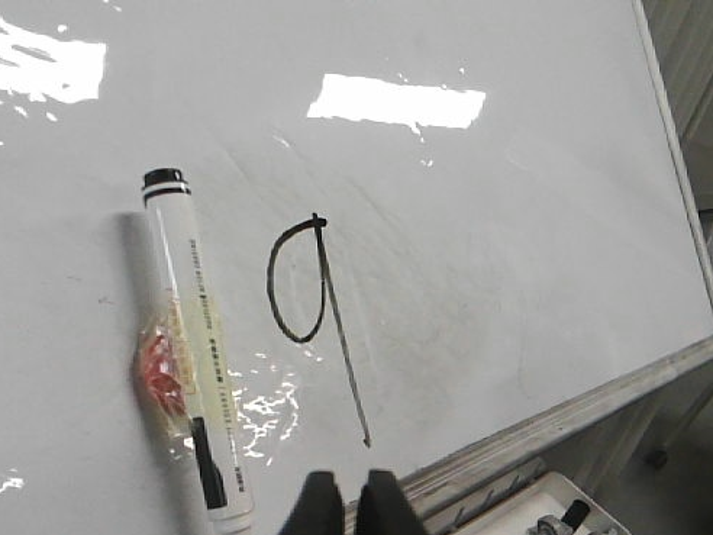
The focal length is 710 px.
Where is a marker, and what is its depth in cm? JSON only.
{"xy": [197, 341], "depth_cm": 22.7}
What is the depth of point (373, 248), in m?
0.337
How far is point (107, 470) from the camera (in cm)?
22.5
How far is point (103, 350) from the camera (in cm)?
23.1
